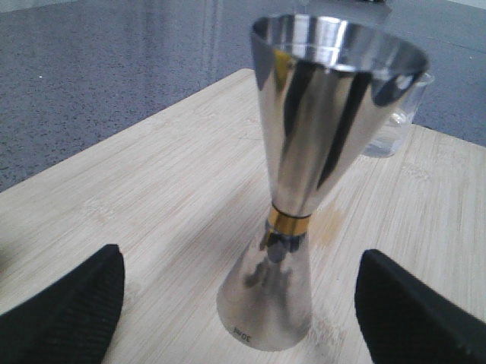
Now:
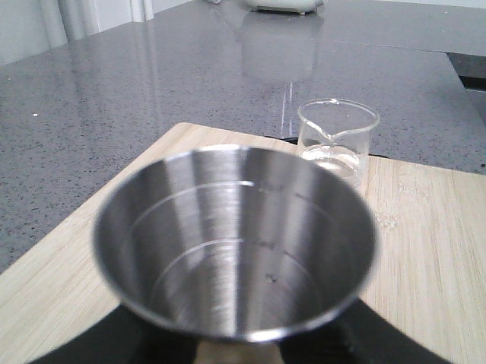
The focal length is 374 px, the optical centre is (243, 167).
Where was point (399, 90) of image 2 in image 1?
[455, 82]
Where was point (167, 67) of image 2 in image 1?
[235, 24]
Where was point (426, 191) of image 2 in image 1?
[462, 159]
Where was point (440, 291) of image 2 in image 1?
[458, 229]
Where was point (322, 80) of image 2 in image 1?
hidden
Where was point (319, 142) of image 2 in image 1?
hidden
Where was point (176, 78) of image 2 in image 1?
[243, 35]
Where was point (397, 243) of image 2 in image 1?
[427, 190]
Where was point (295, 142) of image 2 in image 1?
hidden
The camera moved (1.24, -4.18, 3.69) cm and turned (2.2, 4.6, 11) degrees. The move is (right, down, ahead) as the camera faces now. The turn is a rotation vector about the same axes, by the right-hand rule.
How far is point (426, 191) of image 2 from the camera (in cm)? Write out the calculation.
Match in image 1: (462, 159)
Lens distortion: small
Without the rotation = (462, 159) rotated by (-2.2, -4.6, -11) degrees = (419, 136)
Disparity in y = 136 - 191 = -55 px
Pixels from centre = 136 - 167 = -31 px
Depth = (focal length × move down - pixels from centre × move ahead) / disparity = (374 × (-4.18) - (-31) × 3.69) / (-55) = (-1563.32 - (-114.39)) / (-55) = -1448.93 / (-55) = 26.3 cm
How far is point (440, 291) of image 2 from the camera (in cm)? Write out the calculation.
Match in image 1: (458, 229)
Lens distortion: small
Without the rotation = (458, 229) rotated by (-2.2, -4.6, -11) degrees = (430, 203)
Disparity in y = 203 - 291 = -88 px
Pixels from centre = 203 - 167 = 36 px
Depth = (focal length × move down - pixels from centre × move ahead) / disparity = (374 × (-4.18) - 36 × 3.69) / (-88) = (-1563.32 - 132.84) / (-88) = -1696.16 / (-88) = 19.3 cm
